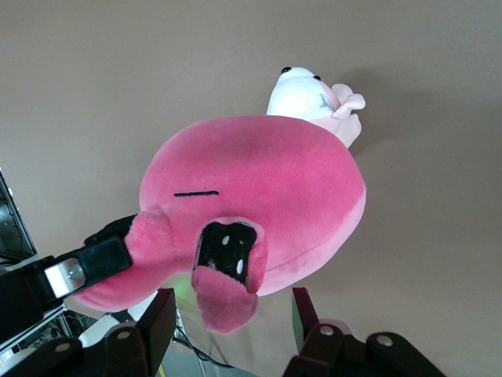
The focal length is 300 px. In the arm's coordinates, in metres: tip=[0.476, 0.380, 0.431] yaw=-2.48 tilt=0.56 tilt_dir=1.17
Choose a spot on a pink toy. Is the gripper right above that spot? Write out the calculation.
Pink toy: at (252, 199)
Where the gripper would land: (233, 300)
Offset right in the picture ≈ -0.006 m (measured in the arm's xy plane; from this camera angle, the point appears right of the landing spot)
Offset up in the picture ≈ 0.044 m
Picture right, in the arm's axes = (cos(yaw), sin(yaw)) = (cos(-2.48), sin(-2.48)) = (-0.789, -0.614)
Picture up, in the arm's axes = (-sin(yaw), cos(yaw)) = (0.614, -0.789)
Move = offset right * picture right + offset up * picture up = -0.006 * (-0.789, -0.614) + 0.044 * (0.614, -0.789) = (0.032, -0.031) m
New position = tip + move = (0.476, 0.380) + (0.032, -0.031) = (0.508, 0.349) m
Length of the move = sqrt(0.032^2 + (-0.031)^2) = 0.045 m
Lined up (within 0.02 m)? 0.045 >= 0.02, so no
